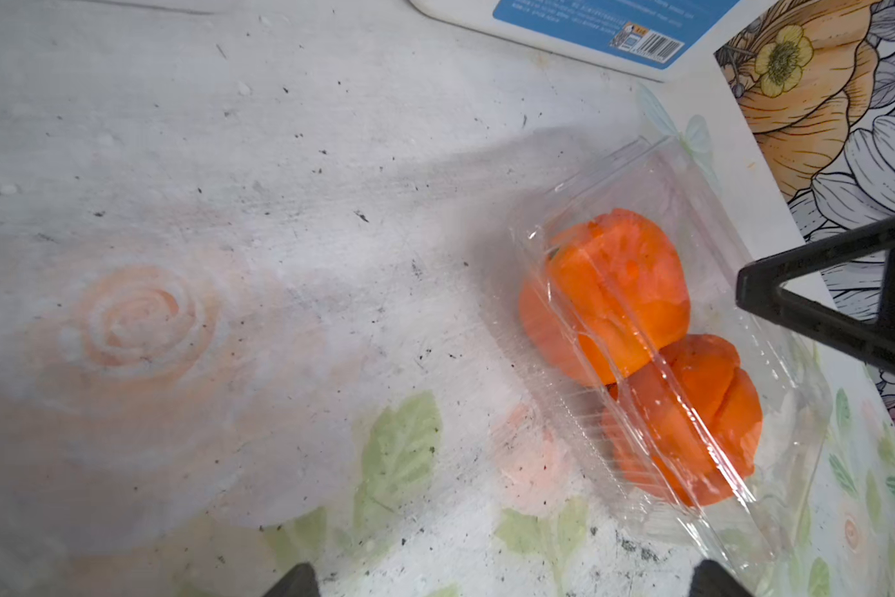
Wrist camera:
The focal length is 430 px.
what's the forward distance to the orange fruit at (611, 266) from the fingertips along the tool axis 0.121 m
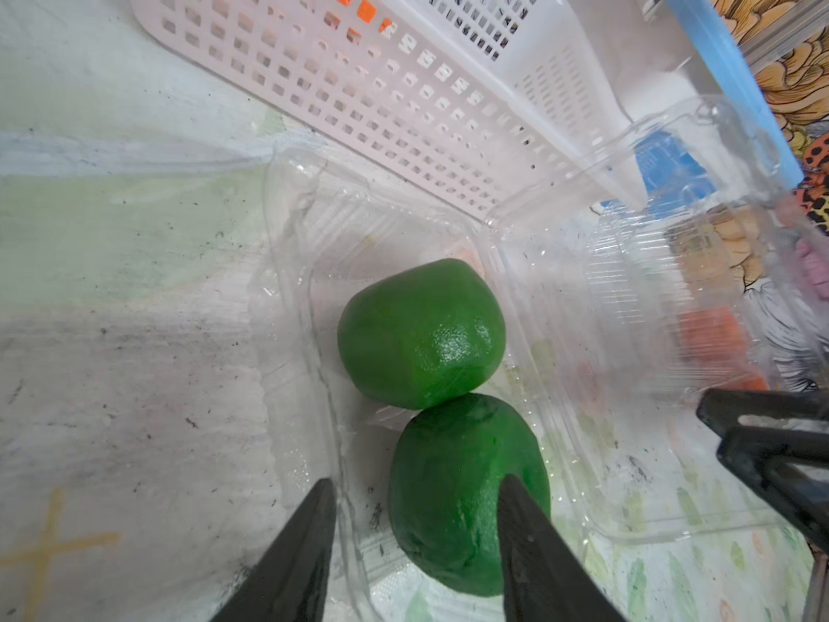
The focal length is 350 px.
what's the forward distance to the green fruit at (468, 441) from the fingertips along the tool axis 0.035 m
